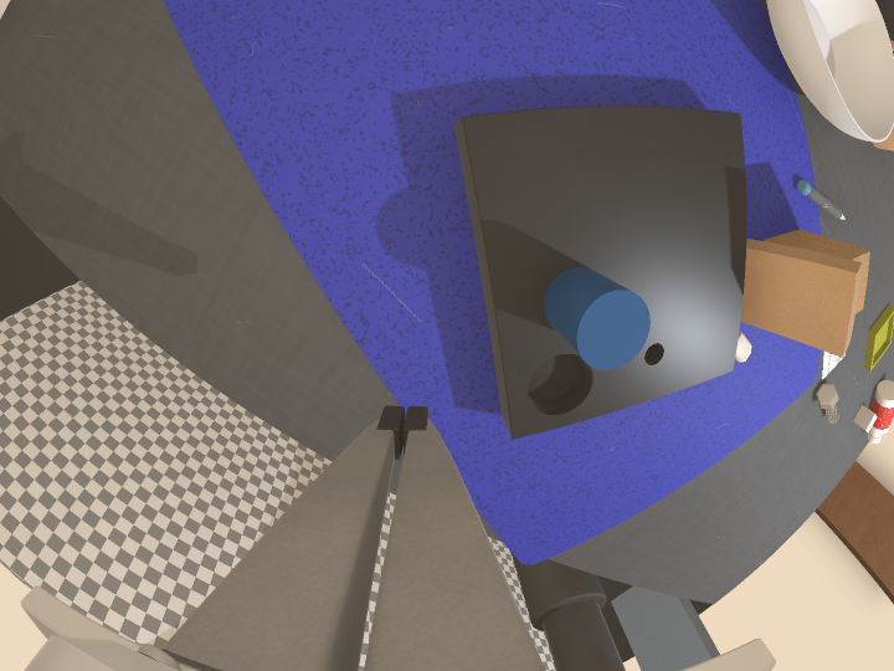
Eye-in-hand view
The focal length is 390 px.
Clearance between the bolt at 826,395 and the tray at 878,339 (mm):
90
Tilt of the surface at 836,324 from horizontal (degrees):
72
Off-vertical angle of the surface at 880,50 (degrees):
8
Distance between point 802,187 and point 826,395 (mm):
247
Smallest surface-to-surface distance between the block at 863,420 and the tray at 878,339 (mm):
93
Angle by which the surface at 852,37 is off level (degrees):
49
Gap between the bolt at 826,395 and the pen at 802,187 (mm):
185
